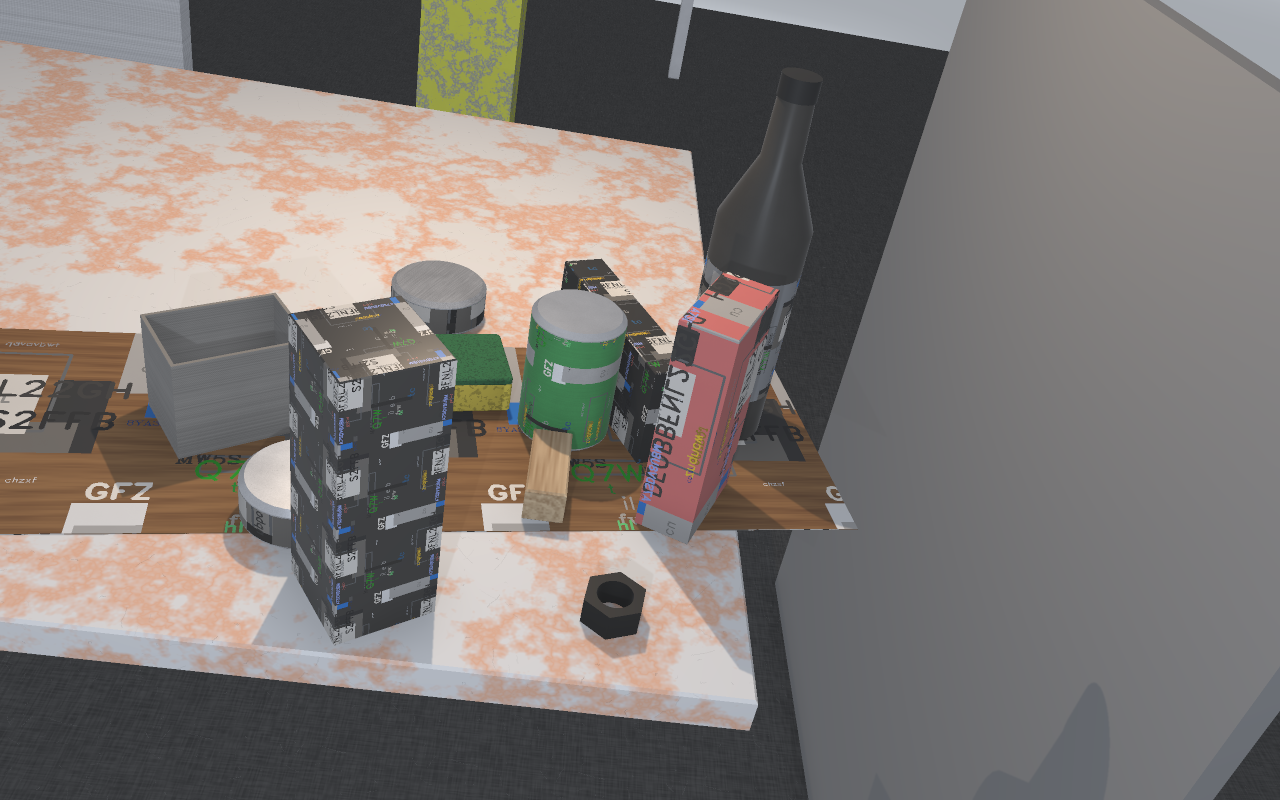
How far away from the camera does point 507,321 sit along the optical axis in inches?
40.08

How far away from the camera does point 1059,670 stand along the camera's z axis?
0.916m

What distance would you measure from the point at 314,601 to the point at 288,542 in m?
0.056

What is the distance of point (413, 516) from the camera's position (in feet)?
2.120

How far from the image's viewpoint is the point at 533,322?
824 mm

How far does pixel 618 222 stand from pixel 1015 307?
43.8 cm

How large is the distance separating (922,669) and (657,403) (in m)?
0.557

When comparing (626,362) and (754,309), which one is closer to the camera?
(754,309)

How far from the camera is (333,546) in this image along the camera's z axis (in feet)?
2.059

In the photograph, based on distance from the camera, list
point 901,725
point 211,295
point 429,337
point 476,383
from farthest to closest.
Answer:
point 901,725 → point 211,295 → point 476,383 → point 429,337

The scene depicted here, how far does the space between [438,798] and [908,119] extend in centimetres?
345.0

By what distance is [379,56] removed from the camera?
3786mm

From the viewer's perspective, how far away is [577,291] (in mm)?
859

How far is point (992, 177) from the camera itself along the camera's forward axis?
120.0cm

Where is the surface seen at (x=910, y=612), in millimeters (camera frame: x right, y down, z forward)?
(313, 246, 1265)

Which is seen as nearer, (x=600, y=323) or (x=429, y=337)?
(x=429, y=337)

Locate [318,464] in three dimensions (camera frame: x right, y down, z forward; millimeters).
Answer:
(-182, 36, 619)
